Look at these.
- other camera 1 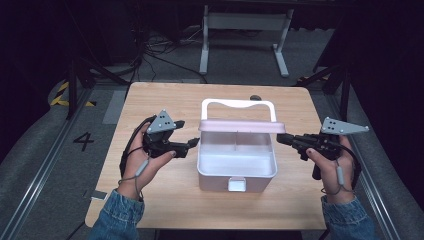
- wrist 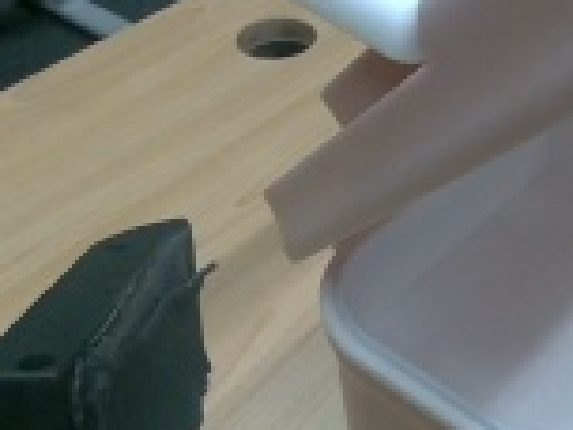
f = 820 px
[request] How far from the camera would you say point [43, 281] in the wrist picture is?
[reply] Point [43, 281] in the wrist picture sits about 390 mm away.
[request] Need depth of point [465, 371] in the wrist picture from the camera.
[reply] Depth: 192 mm.
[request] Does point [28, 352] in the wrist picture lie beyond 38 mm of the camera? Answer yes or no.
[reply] yes
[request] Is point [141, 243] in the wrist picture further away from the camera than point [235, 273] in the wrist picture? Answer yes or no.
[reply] no
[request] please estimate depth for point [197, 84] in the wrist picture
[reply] 500 mm, roughly.
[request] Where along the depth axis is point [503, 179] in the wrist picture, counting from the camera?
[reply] I'd estimate 232 mm.
